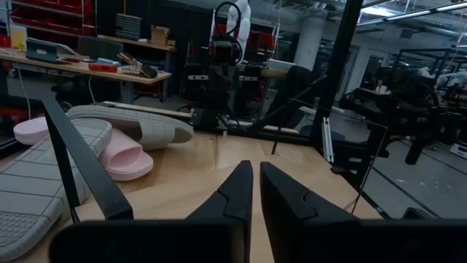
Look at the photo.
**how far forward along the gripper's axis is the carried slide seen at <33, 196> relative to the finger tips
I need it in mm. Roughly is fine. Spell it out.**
One hundred forty-four millimetres.

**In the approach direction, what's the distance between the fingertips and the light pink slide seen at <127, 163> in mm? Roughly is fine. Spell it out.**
Two hundred ninety-one millimetres.

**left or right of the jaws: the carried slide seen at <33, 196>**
Left.

